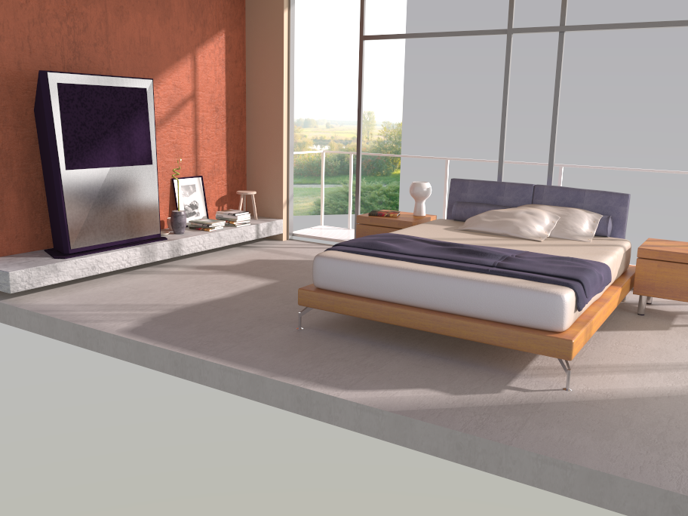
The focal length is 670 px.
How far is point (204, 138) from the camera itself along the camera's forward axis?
7.74m

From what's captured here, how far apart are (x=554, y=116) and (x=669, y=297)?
2.12 m

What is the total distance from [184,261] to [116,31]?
2.38 metres

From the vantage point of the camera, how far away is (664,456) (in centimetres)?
317

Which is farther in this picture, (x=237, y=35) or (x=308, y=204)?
(x=308, y=204)

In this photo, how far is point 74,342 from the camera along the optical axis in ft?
16.4

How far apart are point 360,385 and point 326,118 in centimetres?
2240

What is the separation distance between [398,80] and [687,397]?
2350 centimetres

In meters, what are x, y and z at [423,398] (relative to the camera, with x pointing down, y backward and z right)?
(0.79, -3.77, 0.45)

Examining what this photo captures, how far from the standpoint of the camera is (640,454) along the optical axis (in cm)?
319

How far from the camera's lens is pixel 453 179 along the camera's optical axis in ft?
21.8

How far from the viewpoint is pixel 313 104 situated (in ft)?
82.6

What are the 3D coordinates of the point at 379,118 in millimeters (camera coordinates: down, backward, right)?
(-5460, -26134, 1375)

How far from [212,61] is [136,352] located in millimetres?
4213

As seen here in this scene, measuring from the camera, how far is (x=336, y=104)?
25.5 m

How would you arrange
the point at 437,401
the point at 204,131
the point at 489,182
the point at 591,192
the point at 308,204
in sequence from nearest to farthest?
1. the point at 437,401
2. the point at 591,192
3. the point at 489,182
4. the point at 204,131
5. the point at 308,204

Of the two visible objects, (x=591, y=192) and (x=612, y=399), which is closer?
(x=612, y=399)

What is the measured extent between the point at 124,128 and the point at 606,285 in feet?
14.5

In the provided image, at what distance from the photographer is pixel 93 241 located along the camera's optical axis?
19.9ft

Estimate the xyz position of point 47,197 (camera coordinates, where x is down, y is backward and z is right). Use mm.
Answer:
(-537, -5927, -2615)

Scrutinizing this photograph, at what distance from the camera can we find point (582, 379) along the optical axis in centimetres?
409

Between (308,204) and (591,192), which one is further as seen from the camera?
(308,204)

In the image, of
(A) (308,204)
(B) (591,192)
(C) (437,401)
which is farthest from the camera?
(A) (308,204)
